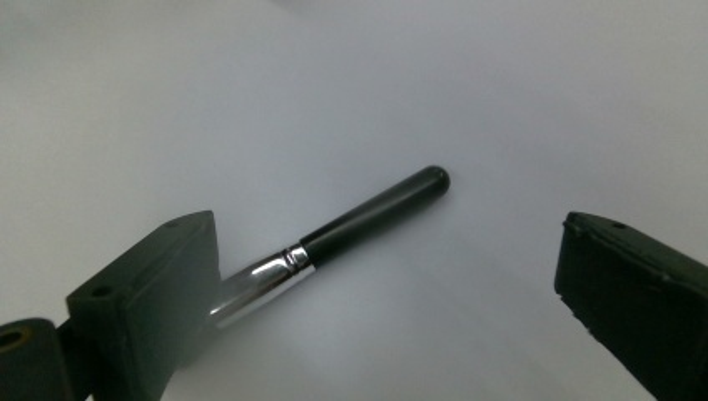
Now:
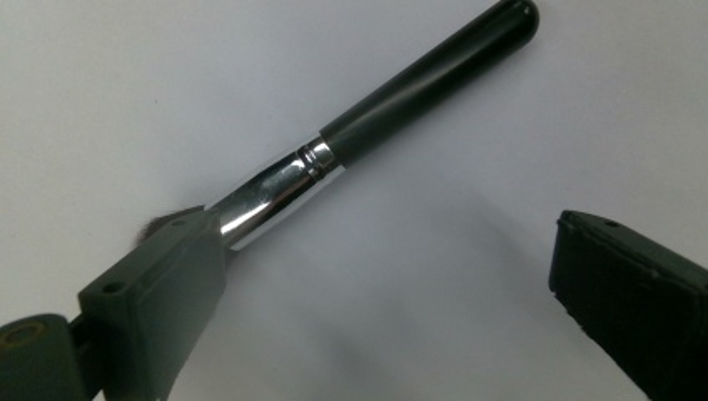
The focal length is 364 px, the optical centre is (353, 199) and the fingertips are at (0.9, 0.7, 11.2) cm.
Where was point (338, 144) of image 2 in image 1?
[312, 248]
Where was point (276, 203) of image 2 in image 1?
[260, 289]
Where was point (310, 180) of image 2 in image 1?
[288, 274]
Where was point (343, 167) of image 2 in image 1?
[313, 267]
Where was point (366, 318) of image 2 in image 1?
out of view
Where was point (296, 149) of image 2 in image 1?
[280, 250]
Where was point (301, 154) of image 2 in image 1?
[284, 254]
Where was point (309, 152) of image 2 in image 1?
[290, 253]
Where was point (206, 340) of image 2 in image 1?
out of view
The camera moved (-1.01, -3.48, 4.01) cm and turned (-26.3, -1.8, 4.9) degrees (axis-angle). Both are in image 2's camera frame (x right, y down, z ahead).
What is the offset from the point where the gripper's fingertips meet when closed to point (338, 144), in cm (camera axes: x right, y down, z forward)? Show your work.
In image 1: (312, 248)
Lens distortion: small
With the camera's turn undone = (312, 248) rotated by (26.3, 1.8, -4.9) degrees = (319, 80)
Disparity in y = 80 - 144 = -64 px
Pixels from centre = 80 - 199 = -119 px
Depth = (focal length · move down - pixels from centre · move ahead) / disparity = (364 · (-3.48) - (-119) · 4.01) / (-64) = (-1266.72 - (-477.19)) / (-64) = -789.53 / (-64) = 12.3 cm
Right of the camera = (x - centre x) · depth / focal length = (338 - 353) · 12.3 / 364 = -0.5 cm
Down from the camera = (y - centre y) · depth / focal length = (144 - 199) · 12.3 / 364 = -1.9 cm
Offset = (right, down, depth) - fingertips = (-0.5, -1.9, 12.3) - (0.9, 0.7, 11.2) = (-1.4, -2.6, 1.1) cm
Would the fingertips close on that exact spot? no
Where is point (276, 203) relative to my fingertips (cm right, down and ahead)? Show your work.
In image 1: (260, 289)
Lens distortion: small
With the camera's turn undone = (260, 289) rotated by (26.3, 1.8, -4.9) degrees = (274, 126)
Disparity in y = 126 - 203 = -77 px
Pixels from centre = 126 - 199 = -73 px
Depth = (focal length · move down - pixels from centre · move ahead) / disparity = (364 · (-3.48) - (-73) · 4.01) / (-77) = (-1266.72 - (-292.73)) / (-77) = -973.99 / (-77) = 12.6 cm
Right of the camera = (x - centre x) · depth / focal length = (276 - 353) · 12.6 / 364 = -2.7 cm
Down from the camera = (y - centre y) · depth / focal length = (203 - 199) · 12.6 / 364 = 0.1 cm
Offset = (right, down, depth) - fingertips = (-2.7, 0.1, 12.6) - (0.9, 0.7, 11.2) = (-3.6, -0.6, 1.4) cm
Would the fingertips close on that exact spot? no
